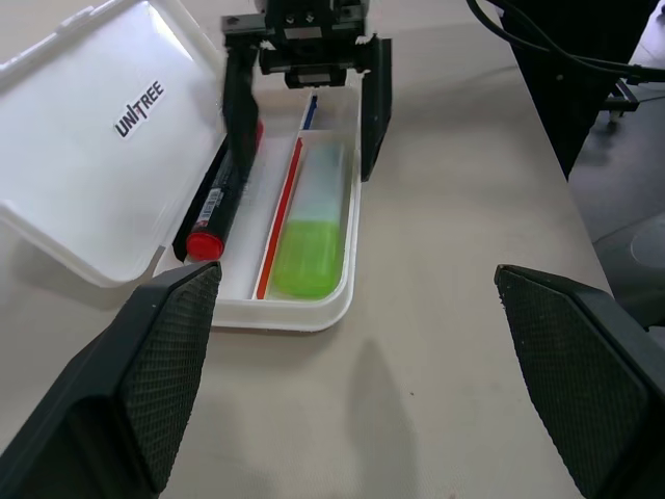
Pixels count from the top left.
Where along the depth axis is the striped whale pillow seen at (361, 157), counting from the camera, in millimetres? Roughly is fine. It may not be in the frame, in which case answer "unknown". unknown
Point to the pencil case, then give the depth in millimetres. It may not be in the frame, in which case answer "unknown". (312, 300), 177 mm
